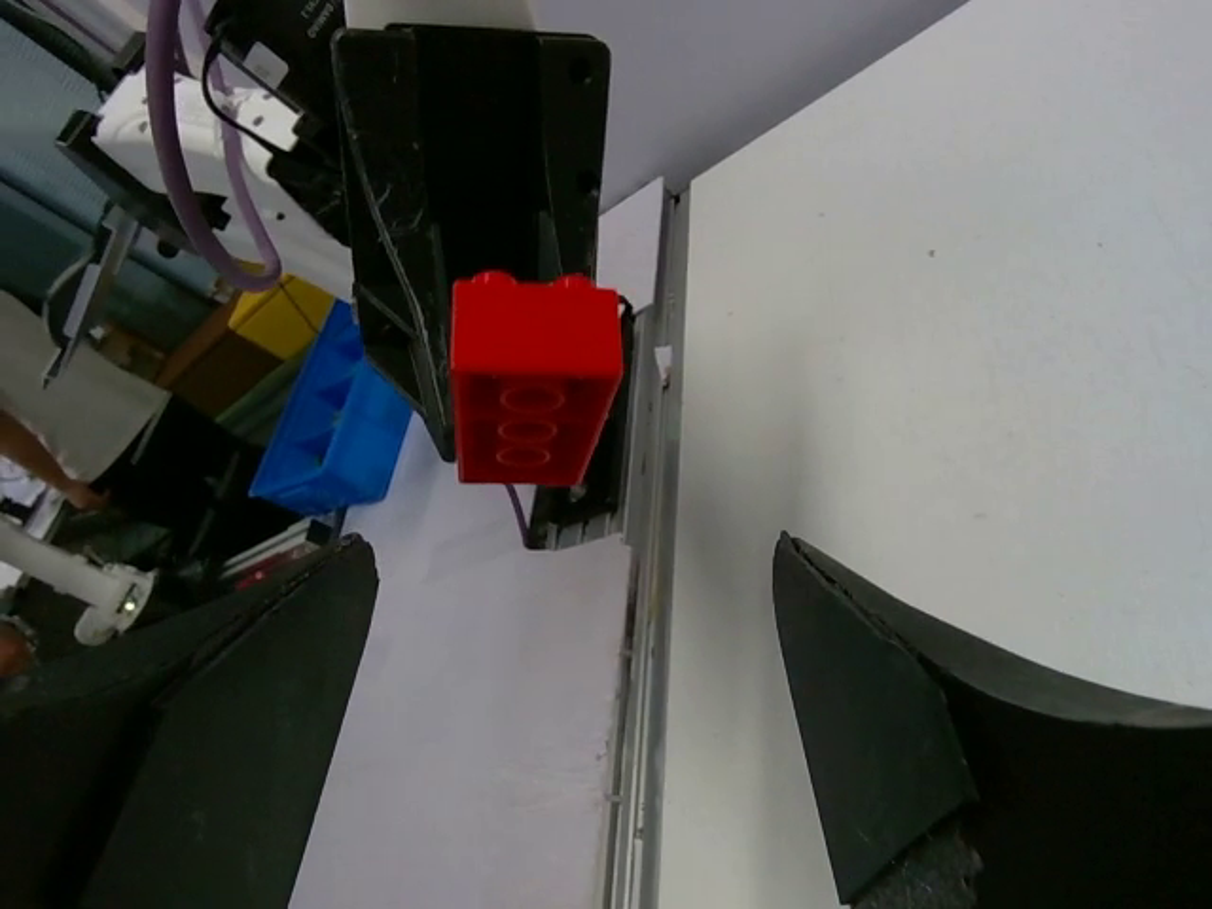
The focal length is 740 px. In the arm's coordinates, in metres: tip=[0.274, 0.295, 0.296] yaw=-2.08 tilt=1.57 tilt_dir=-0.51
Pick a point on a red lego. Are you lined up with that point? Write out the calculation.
Red lego: at (536, 349)
Going straight down, the gripper lands at: (1004, 823)
Gap right in the image: about 0.016 m, after correcting for the viewing angle (in raw pixels, the point is left of the landing spot)
Gap up in the image: about 0.021 m
Image right, in the arm's axes = (cos(yaw), sin(yaw)) = (cos(-2.08), sin(-2.08)) = (-0.487, -0.873)
Image up, in the arm's axes = (-sin(yaw), cos(yaw)) = (0.873, -0.487)
Move = gap right * image right + gap up * image up = 0.016 * (-0.487, -0.873) + 0.021 * (0.873, -0.487) = (0.011, -0.024) m
Goal = tip + move = (0.274, 0.295) + (0.011, -0.024) = (0.285, 0.271) m
Distance to move = sqrt(0.011^2 + (-0.024)^2) = 0.026 m
Lined up (within 0.02 m)? 0.026 >= 0.02, so no
